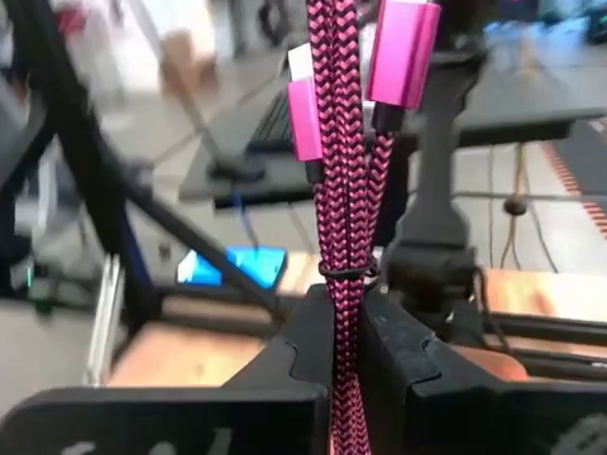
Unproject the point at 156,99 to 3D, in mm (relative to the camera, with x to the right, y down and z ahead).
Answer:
(-1850, -1610, 5155)

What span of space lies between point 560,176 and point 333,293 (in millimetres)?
2965

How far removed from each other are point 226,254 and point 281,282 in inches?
6.04

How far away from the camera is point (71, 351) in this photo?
1.634 meters

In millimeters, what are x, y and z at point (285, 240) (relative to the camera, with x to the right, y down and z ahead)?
(-33, 24, 736)

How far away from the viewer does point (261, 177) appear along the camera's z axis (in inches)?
30.32

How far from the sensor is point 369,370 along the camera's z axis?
0.085 m

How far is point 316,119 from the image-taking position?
86 millimetres

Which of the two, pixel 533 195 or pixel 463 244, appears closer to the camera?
pixel 463 244

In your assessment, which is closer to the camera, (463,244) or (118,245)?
(463,244)

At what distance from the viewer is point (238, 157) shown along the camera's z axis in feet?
2.649

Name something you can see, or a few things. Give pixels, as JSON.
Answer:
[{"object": "maroon cable", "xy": [339, 139]}]

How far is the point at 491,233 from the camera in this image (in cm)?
213.6

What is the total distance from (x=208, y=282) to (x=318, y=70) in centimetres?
54.7

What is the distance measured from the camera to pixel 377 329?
0.079 metres

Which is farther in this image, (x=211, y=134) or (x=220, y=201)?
(x=211, y=134)

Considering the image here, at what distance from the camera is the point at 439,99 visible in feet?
1.535

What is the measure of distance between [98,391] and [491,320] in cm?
50.6
